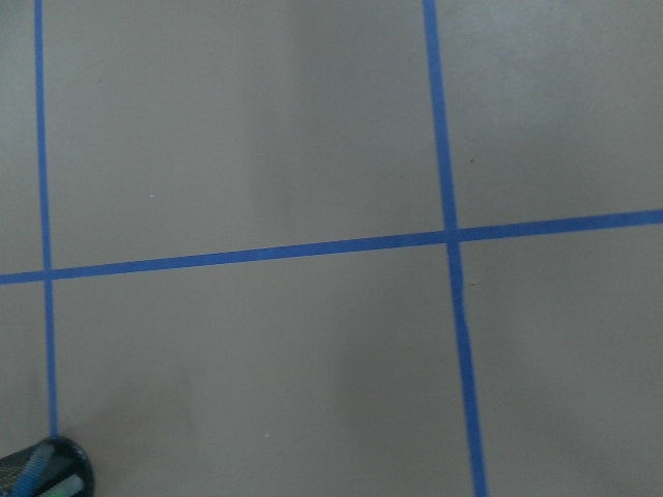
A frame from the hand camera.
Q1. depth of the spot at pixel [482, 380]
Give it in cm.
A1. 35.6 centimeters

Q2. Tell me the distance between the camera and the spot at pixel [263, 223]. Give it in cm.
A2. 41.4 centimeters

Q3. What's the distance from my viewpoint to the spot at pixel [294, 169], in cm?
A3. 40.9 centimeters

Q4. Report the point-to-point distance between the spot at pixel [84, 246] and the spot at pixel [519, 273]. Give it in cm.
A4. 39.7 centimeters

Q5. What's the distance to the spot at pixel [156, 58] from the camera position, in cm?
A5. 45.6 centimeters

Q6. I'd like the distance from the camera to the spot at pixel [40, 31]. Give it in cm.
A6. 49.9 centimeters

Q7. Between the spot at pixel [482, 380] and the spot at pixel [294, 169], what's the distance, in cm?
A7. 22.6 centimeters

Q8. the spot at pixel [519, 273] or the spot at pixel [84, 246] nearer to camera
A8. the spot at pixel [519, 273]

